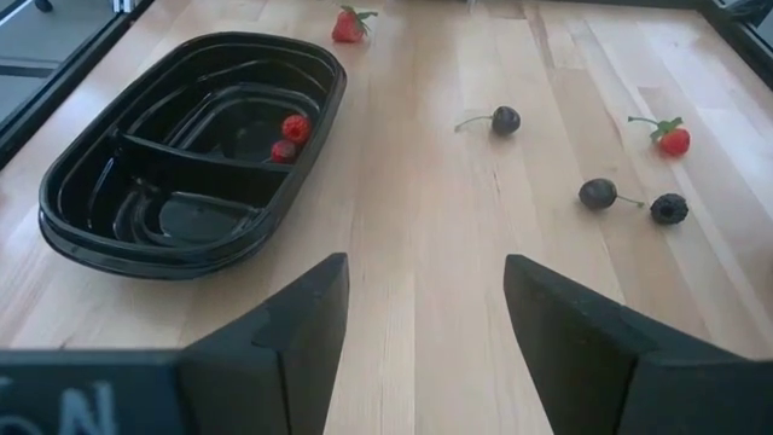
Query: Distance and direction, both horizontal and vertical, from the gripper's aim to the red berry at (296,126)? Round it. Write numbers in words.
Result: left by nine centimetres, then up by one centimetre
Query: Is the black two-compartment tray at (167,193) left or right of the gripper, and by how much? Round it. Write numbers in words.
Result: left by seventeen centimetres
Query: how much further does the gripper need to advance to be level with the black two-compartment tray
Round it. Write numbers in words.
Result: eighteen centimetres
